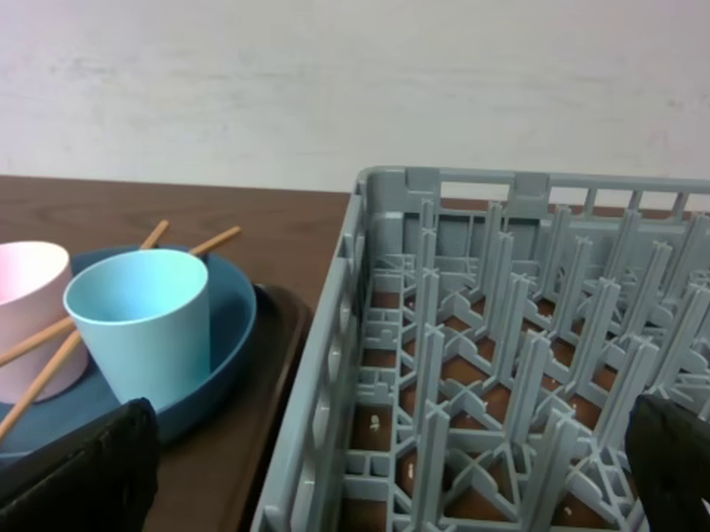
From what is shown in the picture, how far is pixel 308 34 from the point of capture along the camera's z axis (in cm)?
52.8

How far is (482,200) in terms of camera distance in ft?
1.964

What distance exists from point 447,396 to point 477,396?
0.069 feet

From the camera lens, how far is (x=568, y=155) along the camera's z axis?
555 mm

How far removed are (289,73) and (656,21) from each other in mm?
396

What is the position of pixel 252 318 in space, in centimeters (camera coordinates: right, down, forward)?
(-6.7, 3.4, 32.0)

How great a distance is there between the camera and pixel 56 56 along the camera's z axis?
580 millimetres

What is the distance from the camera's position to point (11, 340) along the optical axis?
0.274 meters

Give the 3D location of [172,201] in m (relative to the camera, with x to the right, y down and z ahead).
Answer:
(-0.222, -0.079, 0.598)

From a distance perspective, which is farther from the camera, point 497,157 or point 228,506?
point 497,157

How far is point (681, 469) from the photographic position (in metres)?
0.076

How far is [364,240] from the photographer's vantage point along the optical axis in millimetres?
379

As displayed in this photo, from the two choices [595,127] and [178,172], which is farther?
[178,172]

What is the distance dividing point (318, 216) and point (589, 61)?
1.125ft

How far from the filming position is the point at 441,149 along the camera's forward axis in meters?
0.574

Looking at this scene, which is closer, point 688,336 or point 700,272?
point 688,336

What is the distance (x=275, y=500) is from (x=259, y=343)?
220 mm

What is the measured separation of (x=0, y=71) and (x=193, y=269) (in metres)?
0.506

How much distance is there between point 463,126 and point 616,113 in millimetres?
171

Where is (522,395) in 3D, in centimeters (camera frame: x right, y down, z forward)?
(9.1, 7.0, 25.4)

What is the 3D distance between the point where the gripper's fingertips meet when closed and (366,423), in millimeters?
213

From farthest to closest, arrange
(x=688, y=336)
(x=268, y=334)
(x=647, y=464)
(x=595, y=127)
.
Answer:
(x=595, y=127), (x=268, y=334), (x=688, y=336), (x=647, y=464)

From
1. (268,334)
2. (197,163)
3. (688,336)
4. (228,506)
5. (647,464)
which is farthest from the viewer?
(197,163)

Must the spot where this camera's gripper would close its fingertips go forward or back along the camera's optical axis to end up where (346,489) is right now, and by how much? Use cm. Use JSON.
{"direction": "forward", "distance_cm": 15.8}

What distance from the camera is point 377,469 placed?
26.2 centimetres

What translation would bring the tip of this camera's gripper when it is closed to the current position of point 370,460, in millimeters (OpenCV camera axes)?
(4, 72, 167)

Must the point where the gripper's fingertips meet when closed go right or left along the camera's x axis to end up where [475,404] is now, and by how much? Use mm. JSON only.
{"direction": "right", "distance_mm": 69}
